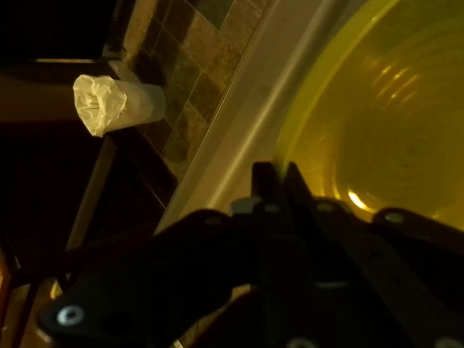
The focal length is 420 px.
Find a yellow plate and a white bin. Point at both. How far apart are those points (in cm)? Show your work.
Yellow plate: at (404, 90), depth ≈ 18.8 cm
White bin: at (117, 103), depth ≈ 165.3 cm
Offset across the image ≈ 43.9 cm
Depth offset = 165.3 − 18.8 = 146.5 cm
Straight-line distance = √(offset across the image² + depth offset²) = √(43.9² + 146.5²) = 152.9 cm
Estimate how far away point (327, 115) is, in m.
0.181
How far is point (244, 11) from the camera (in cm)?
149.5
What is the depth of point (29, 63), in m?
1.710
